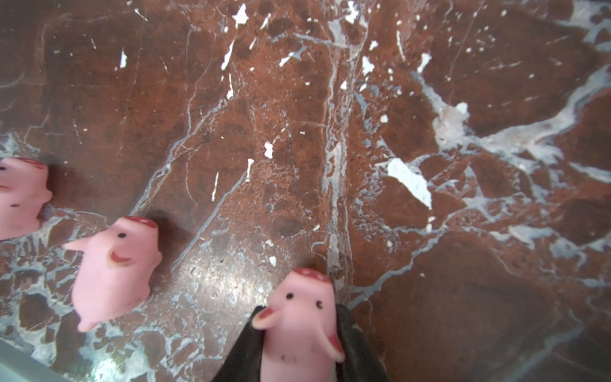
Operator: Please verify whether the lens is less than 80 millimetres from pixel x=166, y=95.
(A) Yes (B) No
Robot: (B) No
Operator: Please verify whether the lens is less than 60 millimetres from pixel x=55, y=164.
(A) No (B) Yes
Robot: (A) No
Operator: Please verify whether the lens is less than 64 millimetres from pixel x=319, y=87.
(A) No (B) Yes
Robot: (A) No
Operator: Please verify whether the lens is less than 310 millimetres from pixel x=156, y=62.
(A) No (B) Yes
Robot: (B) Yes
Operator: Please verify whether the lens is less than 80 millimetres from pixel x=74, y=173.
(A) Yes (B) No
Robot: (B) No
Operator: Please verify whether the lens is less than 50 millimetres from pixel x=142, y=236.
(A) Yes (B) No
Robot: (B) No
